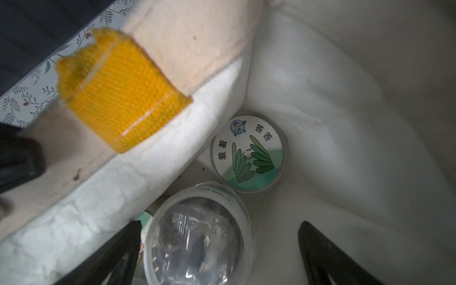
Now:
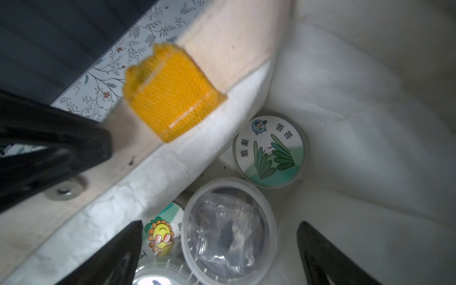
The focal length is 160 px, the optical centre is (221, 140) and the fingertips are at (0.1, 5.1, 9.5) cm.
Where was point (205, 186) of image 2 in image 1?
[175, 196]
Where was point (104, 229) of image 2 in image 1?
[42, 260]
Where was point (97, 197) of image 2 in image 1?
[30, 220]
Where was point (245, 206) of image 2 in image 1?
[218, 218]
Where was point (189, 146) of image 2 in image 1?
[149, 157]
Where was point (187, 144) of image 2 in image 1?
[147, 155]
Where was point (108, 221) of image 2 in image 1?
[46, 249]
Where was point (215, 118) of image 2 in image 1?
[179, 124]
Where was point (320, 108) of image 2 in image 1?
[299, 111]
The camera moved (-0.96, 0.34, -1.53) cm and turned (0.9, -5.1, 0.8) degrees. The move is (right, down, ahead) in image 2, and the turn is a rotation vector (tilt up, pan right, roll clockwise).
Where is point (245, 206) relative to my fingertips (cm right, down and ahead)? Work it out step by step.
In image 1: (218, 218)
Lens distortion: small
With the camera's turn undone = (218, 218) rotated by (-0.9, 5.1, -0.8) degrees = (233, 221)
Parallax in y = 221 − 206 = 15 px
Pixels from centre = 221 − 140 = 81 px
Depth = (focal length × move down − pixels from centre × move ahead) / parallax = (160 × 0.34 − 81 × (-1.53)) / 15 = (54.4 − (-123.93)) / 15 = 178.33 / 15 = 11.9 cm
Right of the camera ≈ 1.7 cm
Down from the camera ≈ 4.6 cm
Offset = (right, down, depth) − fingertips = (1.7, 4.6, 11.9) − (0.1, 5.1, 9.5) = (1.6, -0.5, 2.4) cm
Between the fingers? no
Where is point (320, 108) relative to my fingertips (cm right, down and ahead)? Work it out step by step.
In image 1: (299, 111)
Lens distortion: small
With the camera's turn undone = (299, 111) rotated by (-0.9, 5.1, -0.8) degrees = (317, 111)
Parallax in x = 317 − 320 = -3 px, too small to triangulate
Estimated depth ≈ 13.1 cm
Right of the camera = (x − centre x) × depth / focal length = (320 − 221) × 13.1 / 160 = 8.1 cm
Down from the camera = (y − centre y) × depth / focal length = (108 − 140) × 13.1 / 160 = -2.6 cm
Offset = (right, down, depth) − fingertips = (8.1, -2.6, 13.1) − (0.1, 5.1, 9.5) = (8.0, -7.7, 3.6) cm
Between the fingers? no
